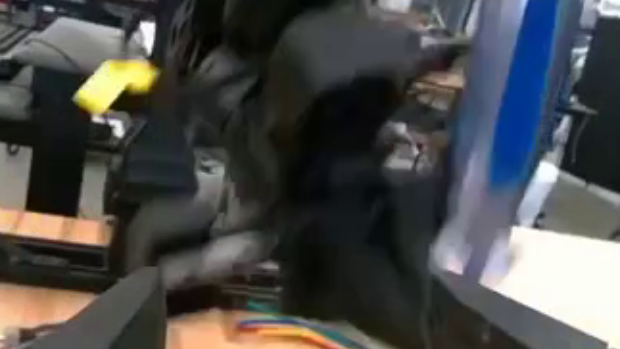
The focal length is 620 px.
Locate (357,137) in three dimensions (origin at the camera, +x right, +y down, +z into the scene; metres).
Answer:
(0.018, -0.015, 0.253)

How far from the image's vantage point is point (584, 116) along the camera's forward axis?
15.348ft

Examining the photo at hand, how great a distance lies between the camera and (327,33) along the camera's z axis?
0.25 m

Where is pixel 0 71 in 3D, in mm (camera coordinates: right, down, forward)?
(-495, -165, 947)

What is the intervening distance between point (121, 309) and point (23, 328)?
474 millimetres

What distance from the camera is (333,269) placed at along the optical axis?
247 millimetres

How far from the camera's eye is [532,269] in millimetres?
1086

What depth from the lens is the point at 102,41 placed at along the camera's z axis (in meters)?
1.10

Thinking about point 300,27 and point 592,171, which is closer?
point 300,27

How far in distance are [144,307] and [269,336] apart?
0.55 metres

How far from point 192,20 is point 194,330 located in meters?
0.35

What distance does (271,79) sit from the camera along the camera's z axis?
0.27 metres

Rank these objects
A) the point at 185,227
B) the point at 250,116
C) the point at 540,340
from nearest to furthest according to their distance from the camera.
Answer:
the point at 540,340 < the point at 185,227 < the point at 250,116

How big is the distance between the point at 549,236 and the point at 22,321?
111.2cm

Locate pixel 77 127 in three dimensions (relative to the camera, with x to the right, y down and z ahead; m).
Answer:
(-0.342, -0.069, 0.881)

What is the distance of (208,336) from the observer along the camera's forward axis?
58.7 cm

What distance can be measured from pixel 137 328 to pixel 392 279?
16.5cm

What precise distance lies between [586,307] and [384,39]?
2.814ft

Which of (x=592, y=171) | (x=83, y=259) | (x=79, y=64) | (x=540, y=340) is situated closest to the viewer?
(x=540, y=340)

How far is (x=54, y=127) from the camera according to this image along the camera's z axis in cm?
87.5

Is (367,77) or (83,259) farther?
(83,259)

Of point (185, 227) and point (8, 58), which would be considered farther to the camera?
point (8, 58)

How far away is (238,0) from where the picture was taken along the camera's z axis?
0.30m
